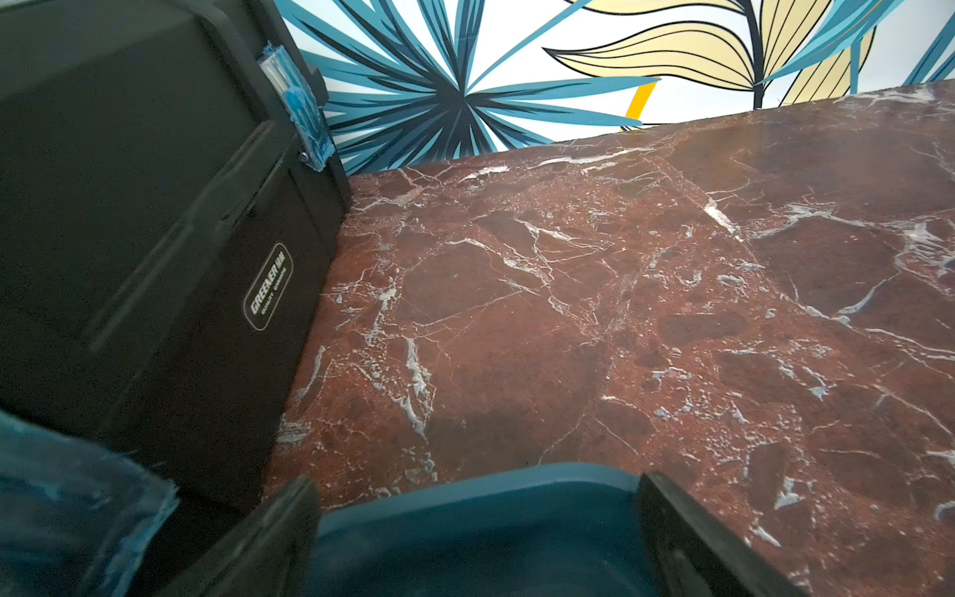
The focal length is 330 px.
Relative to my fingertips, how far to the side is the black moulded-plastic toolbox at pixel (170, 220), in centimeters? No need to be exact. 13 cm to the left.
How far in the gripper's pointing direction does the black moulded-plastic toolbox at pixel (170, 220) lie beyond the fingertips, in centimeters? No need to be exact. Approximately 8 cm.
